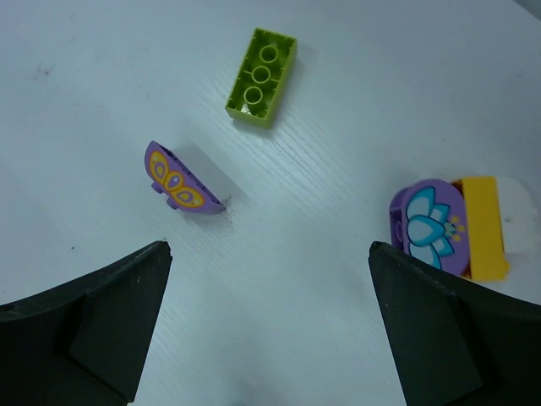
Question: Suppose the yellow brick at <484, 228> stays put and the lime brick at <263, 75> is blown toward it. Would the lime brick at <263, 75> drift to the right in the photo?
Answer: yes

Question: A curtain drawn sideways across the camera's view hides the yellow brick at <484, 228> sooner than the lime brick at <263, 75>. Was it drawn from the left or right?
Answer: right

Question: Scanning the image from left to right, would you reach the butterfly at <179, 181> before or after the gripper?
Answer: before

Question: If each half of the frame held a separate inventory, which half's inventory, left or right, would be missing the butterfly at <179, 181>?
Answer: right

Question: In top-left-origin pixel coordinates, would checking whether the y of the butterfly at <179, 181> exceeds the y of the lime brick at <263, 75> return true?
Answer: yes

